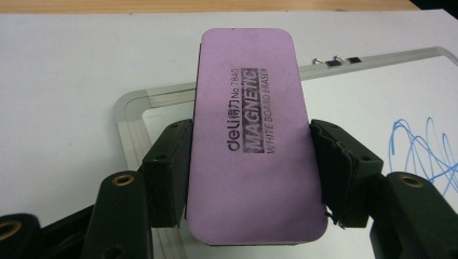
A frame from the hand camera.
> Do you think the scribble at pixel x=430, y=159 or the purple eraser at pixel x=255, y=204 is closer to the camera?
the purple eraser
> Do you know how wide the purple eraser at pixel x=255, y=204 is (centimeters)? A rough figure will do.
around 4 cm
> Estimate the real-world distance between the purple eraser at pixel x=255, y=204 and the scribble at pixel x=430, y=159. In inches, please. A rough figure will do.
around 9 in
